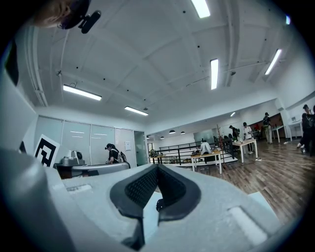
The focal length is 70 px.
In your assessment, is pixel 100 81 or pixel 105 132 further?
pixel 105 132

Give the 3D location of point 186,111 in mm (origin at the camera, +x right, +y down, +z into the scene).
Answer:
(1461, -827, 3740)

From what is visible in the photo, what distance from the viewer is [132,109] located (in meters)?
2.782

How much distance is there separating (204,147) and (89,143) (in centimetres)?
409.5

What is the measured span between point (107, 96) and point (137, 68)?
6.046ft

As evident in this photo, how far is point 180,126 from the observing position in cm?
392.8

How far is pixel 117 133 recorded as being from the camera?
10.877 ft

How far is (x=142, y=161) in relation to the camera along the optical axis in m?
4.327

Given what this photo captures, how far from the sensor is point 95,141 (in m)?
2.396

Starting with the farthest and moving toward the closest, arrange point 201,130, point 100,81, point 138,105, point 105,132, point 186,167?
point 201,130 → point 138,105 → point 186,167 → point 105,132 → point 100,81

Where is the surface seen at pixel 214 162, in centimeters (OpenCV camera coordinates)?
(256.3, 161.1, 276.4)

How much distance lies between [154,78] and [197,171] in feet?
12.982

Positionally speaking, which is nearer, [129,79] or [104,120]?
[129,79]

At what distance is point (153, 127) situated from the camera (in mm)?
4716

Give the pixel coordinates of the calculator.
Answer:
[158,204]

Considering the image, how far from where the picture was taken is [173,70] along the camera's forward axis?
221.4 cm

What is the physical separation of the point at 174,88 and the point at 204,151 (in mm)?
2866

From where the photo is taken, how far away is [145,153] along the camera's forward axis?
439.4 centimetres
